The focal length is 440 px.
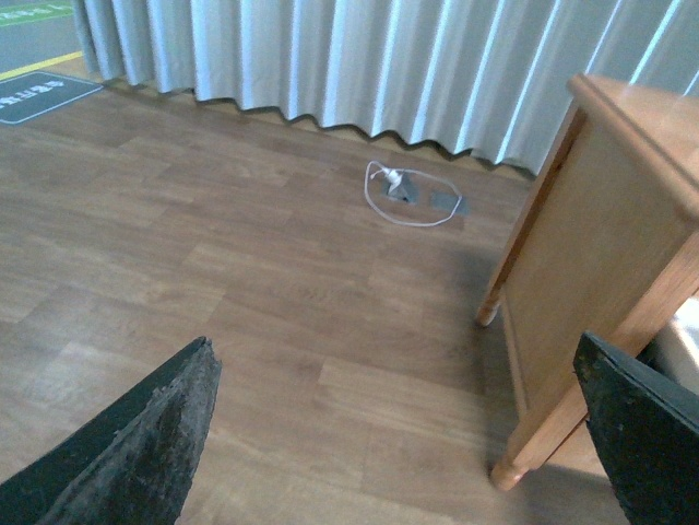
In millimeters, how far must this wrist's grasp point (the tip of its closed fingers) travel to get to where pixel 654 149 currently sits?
439

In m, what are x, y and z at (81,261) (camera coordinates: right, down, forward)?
(-0.578, -0.014, 0.931)

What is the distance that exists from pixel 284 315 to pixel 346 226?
1.269 feet

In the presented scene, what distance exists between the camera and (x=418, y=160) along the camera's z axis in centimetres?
164.5

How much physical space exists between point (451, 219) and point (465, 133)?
48.7 centimetres

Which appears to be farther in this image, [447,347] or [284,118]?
[284,118]

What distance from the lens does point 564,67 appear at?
4.683ft

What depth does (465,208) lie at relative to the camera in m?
1.391

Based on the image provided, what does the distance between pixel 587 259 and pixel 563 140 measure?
0.233 metres

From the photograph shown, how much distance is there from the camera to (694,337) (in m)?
0.424

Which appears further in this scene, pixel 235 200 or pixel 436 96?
pixel 436 96

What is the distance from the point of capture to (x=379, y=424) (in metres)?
0.724

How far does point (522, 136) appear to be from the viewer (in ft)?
5.295

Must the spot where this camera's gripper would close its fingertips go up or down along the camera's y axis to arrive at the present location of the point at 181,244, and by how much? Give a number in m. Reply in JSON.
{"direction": "up", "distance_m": 0.076}

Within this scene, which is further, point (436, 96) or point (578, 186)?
point (436, 96)

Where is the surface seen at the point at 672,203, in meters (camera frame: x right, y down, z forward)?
(0.269, -0.054, 0.360)

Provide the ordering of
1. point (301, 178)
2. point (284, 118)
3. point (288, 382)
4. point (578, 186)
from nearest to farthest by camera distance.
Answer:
point (578, 186), point (288, 382), point (301, 178), point (284, 118)

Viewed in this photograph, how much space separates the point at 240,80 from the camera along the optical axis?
5.252ft

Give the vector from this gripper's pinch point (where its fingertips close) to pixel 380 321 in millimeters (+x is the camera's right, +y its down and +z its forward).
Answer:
(56, 92, 824)

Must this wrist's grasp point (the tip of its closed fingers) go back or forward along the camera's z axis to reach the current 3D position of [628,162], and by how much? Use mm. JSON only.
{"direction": "forward", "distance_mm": 374}

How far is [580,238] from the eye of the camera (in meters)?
0.559

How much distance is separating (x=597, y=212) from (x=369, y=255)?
63.6 centimetres

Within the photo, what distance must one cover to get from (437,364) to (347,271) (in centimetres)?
31.6

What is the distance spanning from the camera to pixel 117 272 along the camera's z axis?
3.019 ft

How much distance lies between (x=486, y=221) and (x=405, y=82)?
1.992 ft

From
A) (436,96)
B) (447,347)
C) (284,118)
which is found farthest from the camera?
(284,118)

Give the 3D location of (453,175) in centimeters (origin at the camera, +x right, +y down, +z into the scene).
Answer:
(37.7, -33.6, 157.4)
